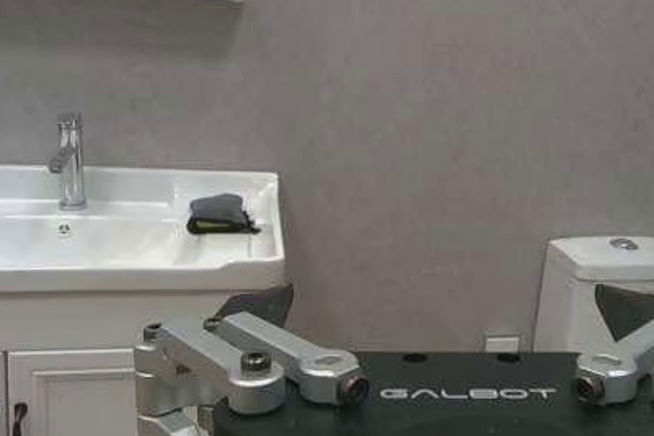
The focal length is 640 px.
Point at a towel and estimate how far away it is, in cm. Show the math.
Position in the image: (220, 214)
Endpoints: (189, 214), (246, 212)
Size in pixels = √((246 - 189)² + (214 - 212)²) = 57 px
True size ≈ 8.7 cm
Distance from the camera = focal length · true size / size in pixels = 640 · 8.7 / 57 = 97.7 cm
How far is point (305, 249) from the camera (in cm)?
121.3
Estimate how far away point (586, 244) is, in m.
1.240
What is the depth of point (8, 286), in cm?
85.0
